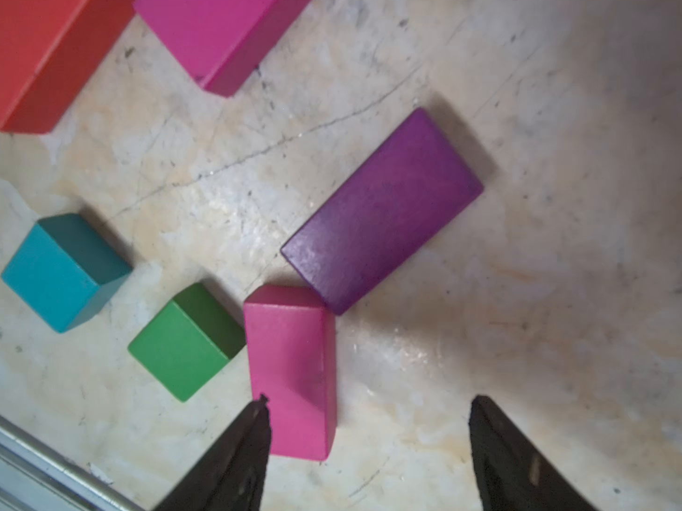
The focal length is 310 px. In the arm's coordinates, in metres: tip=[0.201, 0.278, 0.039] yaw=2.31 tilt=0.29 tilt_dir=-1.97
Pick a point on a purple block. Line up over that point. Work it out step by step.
Purple block: pixel (382, 210)
Where the gripper would land: (375, 369)
Gap right in the picture ≈ 0.003 m
Gap up in the picture ≈ 0.060 m
Picture right, in the arm's axes = (cos(yaw), sin(yaw)) = (cos(2.31), sin(2.31)) = (-0.674, 0.739)
Picture up, in the arm's axes = (-sin(yaw), cos(yaw)) = (-0.739, -0.674)
Move = gap right · picture right + gap up · picture up = 0.003 · (-0.674, 0.739) + 0.060 · (-0.739, -0.674) = (-0.046, -0.038) m
Target = tip + move = (0.201, 0.278) + (-0.046, -0.038) = (0.155, 0.240) m
Distance to move = √((-0.046)² + (-0.038)²) = 0.060 m
Already lined up (within 0.02 m)? 0.060 ≥ 0.02, so no
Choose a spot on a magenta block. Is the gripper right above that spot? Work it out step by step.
Magenta block: pixel (225, 19)
Where the gripper would land: (375, 369)
Gap right in the picture ≈ -0.042 m
Gap up in the picture ≈ 0.108 m
Picture right, in the arm's axes = (cos(yaw), sin(yaw)) = (cos(2.31), sin(2.31)) = (-0.674, 0.739)
Picture up, in the arm's axes = (-sin(yaw), cos(yaw)) = (-0.739, -0.674)
Move = gap right · picture right + gap up · picture up = -0.042 · (-0.674, 0.739) + 0.108 · (-0.739, -0.674) = (-0.052, -0.104) m
Target = tip + move = (0.201, 0.278) + (-0.052, -0.104) = (0.149, 0.174) m
Distance to move = √((-0.052)² + (-0.104)²) = 0.116 m
Lined up (within 0.02 m)? 0.116 ≥ 0.02, so no
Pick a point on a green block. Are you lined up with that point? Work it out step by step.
Green block: pixel (186, 341)
Where the gripper would land: (375, 369)
Gap right in the picture ≈ -0.068 m
Gap up in the picture ≈ 0.015 m
Picture right, in the arm's axes = (cos(yaw), sin(yaw)) = (cos(2.31), sin(2.31)) = (-0.674, 0.739)
Picture up, in the arm's axes = (-sin(yaw), cos(yaw)) = (-0.739, -0.674)
Move = gap right · picture right + gap up · picture up = -0.068 · (-0.674, 0.739) + 0.015 · (-0.739, -0.674) = (0.035, -0.060) m
Target = tip + move = (0.201, 0.278) + (0.035, -0.060) = (0.236, 0.218) m
Distance to move = √(0.035² + (-0.060)²) = 0.069 m
Lined up (within 0.02 m)? 0.069 ≥ 0.02, so no
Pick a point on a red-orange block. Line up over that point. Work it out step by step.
Red-orange block: pixel (26, 44)
Where the gripper would land: (375, 369)
Gap right in the picture ≈ -0.105 m
Gap up in the picture ≈ 0.105 m
Picture right, in the arm's axes = (cos(yaw), sin(yaw)) = (cos(2.31), sin(2.31)) = (-0.674, 0.739)
Picture up, in the arm's axes = (-sin(yaw), cos(yaw)) = (-0.739, -0.674)
Move = gap right · picture right + gap up · picture up = -0.105 · (-0.674, 0.739) + 0.105 · (-0.739, -0.674) = (-0.007, -0.148) m
Target = tip + move = (0.201, 0.278) + (-0.007, -0.148) = (0.194, 0.130) m
Distance to move = √((-0.007)² + (-0.148)²) = 0.148 m
Already lined up (within 0.02 m)? 0.148 ≥ 0.02, so no
